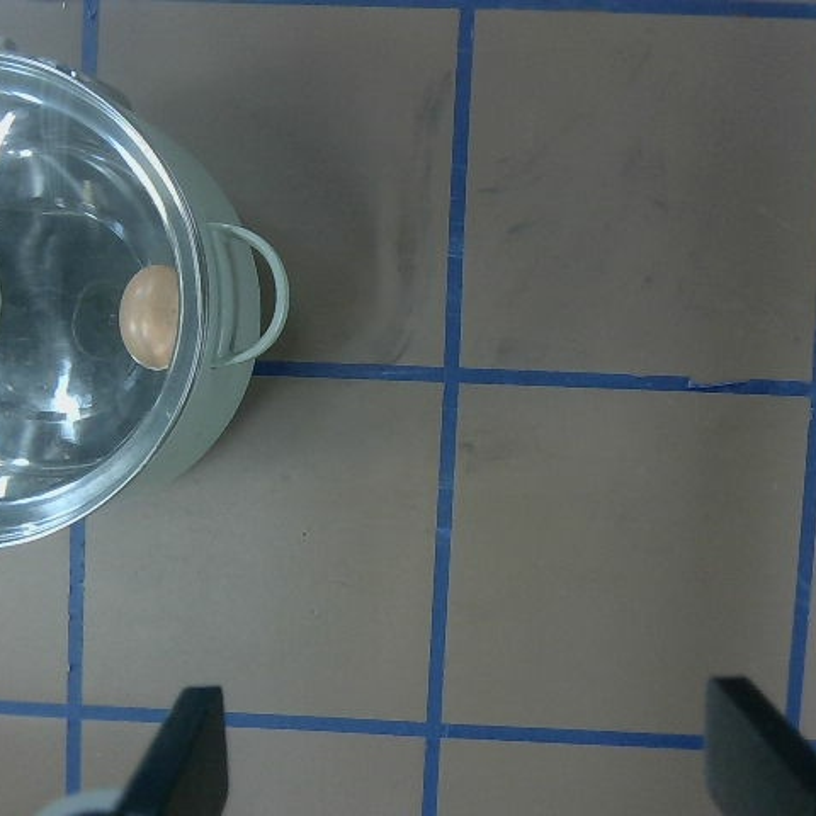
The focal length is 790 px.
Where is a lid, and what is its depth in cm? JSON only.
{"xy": [12, 199], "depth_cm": 45.3}
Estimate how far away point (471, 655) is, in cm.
52.2
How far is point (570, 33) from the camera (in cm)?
49.6
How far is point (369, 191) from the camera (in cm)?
50.5
